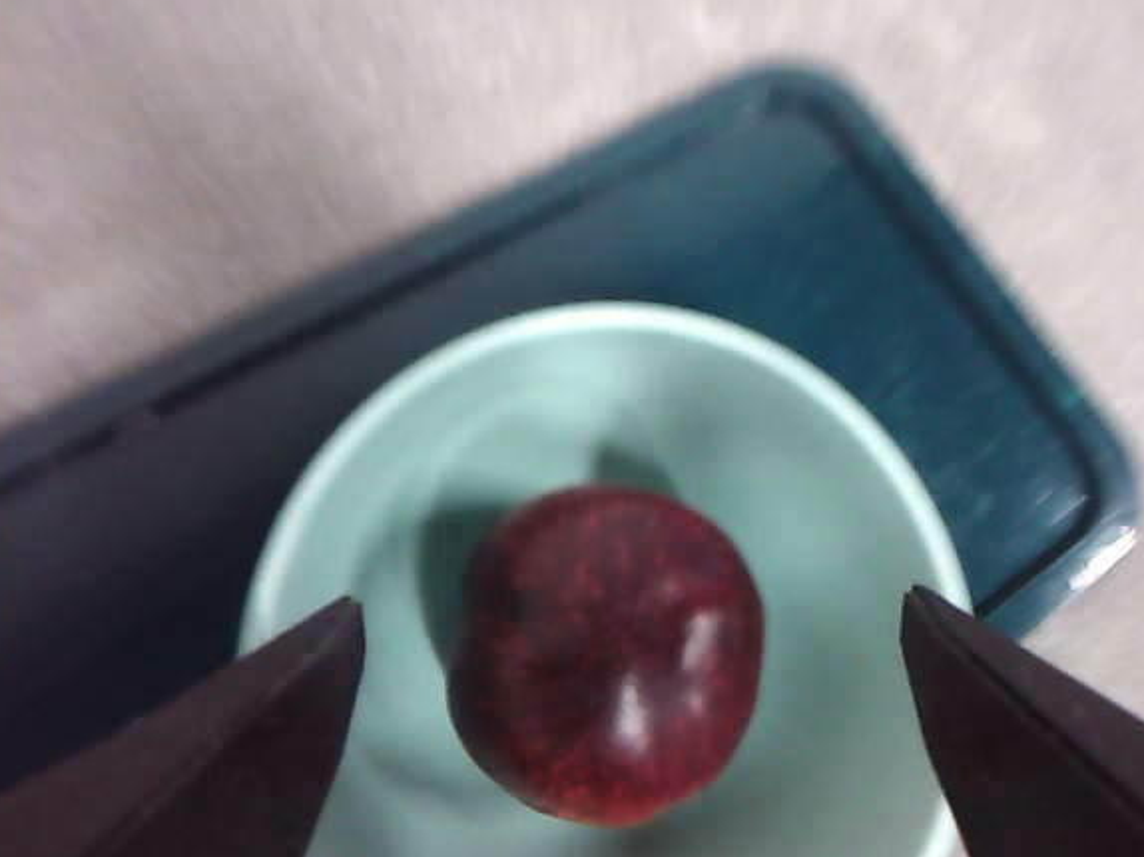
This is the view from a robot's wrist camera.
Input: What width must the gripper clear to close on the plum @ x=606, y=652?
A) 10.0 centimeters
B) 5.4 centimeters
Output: B
